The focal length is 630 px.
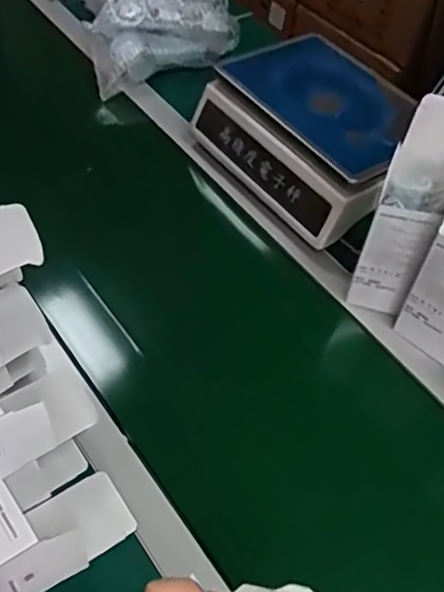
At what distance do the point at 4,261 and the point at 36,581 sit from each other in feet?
0.876

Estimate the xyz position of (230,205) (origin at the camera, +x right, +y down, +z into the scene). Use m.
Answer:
(0.013, -0.136, 0.953)

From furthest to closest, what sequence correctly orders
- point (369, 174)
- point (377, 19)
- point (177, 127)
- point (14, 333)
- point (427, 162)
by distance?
point (377, 19) > point (177, 127) > point (369, 174) > point (427, 162) > point (14, 333)

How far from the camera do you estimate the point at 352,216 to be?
0.761 meters

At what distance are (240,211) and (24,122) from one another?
0.755 m

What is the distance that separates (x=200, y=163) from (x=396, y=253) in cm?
39.0

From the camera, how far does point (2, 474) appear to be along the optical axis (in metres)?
0.515

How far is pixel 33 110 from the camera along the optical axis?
4.691 feet

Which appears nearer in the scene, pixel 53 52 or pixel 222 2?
pixel 222 2

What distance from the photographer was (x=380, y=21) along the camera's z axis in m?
1.530

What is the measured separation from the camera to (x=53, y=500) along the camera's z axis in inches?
22.68

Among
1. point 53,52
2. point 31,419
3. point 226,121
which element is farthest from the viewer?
point 53,52

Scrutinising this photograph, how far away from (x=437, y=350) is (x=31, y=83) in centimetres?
108.4

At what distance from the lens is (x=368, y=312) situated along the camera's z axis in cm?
74.9

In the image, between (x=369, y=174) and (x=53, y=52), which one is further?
(x=53, y=52)

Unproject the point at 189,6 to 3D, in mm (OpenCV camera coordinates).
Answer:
(-52, -451, 989)

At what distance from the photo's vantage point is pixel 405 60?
1.552 metres

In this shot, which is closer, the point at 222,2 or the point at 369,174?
the point at 369,174

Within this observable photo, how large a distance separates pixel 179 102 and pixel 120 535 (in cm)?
78.8

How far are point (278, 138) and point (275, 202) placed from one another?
3.23 inches

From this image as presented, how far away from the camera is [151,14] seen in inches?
37.89

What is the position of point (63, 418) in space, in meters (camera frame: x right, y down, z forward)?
(-0.156, 0.120, 0.611)

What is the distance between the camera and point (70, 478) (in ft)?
1.932
